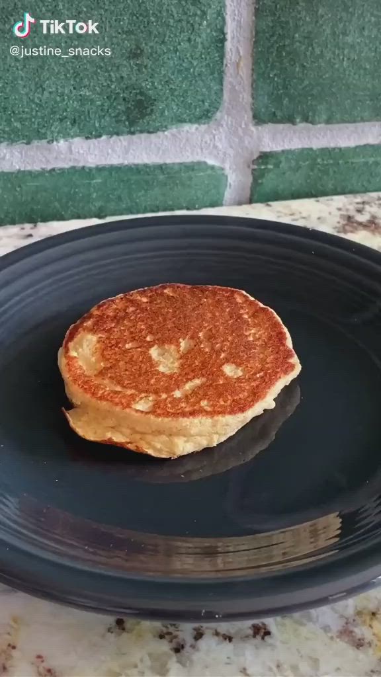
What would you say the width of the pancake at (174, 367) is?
103 millimetres

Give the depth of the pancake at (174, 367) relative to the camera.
497 millimetres

